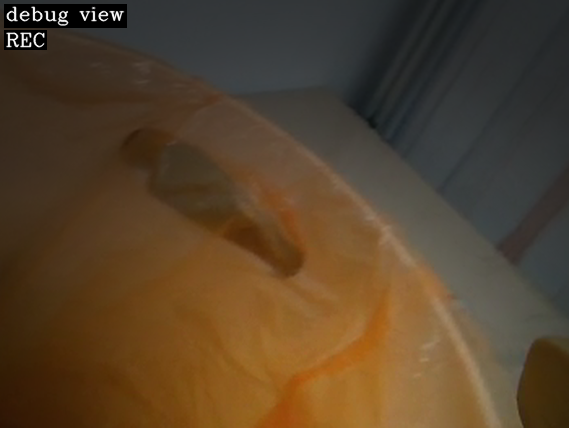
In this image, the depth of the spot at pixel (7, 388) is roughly 347 mm.
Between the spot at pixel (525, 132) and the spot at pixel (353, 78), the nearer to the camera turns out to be the spot at pixel (525, 132).
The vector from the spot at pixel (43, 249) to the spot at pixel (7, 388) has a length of 106 mm.
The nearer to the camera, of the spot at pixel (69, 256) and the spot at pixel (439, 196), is the spot at pixel (69, 256).
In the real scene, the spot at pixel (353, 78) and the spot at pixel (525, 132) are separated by 265 mm, point to point.
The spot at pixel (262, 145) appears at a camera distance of 237 mm.
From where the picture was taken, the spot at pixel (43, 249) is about 290 mm away.
